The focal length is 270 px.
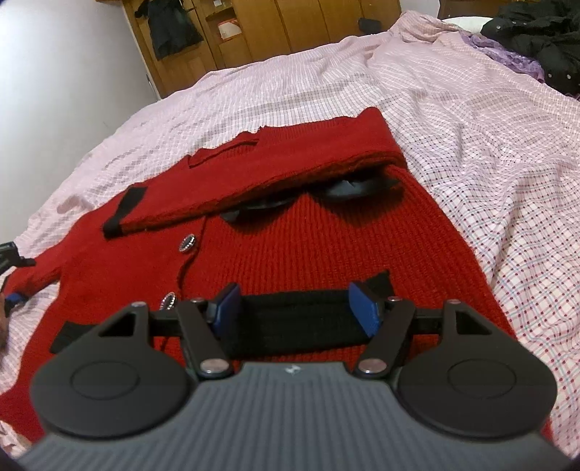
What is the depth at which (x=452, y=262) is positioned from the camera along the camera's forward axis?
0.150m

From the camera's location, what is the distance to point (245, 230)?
9.32 inches

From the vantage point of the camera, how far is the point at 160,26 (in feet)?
7.440

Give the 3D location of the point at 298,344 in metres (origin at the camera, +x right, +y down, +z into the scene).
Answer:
(0.001, 0.061, 0.133)

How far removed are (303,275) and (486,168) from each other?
211 millimetres

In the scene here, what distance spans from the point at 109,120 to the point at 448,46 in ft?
9.845

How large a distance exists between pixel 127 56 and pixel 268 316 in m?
3.838

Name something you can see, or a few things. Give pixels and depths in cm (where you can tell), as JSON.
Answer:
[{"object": "white wall", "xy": [54, 91]}, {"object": "pink checked sheet", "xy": [489, 152], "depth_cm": 24.6}, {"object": "red knit cardigan", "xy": [308, 239], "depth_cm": 20.8}, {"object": "black hem band", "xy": [290, 319]}]

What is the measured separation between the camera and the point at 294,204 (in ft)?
0.795

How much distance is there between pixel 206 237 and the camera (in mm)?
247

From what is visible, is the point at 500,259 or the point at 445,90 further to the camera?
the point at 445,90

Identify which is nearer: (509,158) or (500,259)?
(500,259)

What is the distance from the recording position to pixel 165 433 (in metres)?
0.034

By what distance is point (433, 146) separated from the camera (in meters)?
0.259

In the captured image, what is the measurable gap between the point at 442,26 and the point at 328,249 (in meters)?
1.015

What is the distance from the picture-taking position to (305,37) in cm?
211.6

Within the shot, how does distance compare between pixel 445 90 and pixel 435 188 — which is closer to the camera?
pixel 435 188

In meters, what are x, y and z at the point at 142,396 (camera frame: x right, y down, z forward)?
(-0.032, 0.036, 0.042)
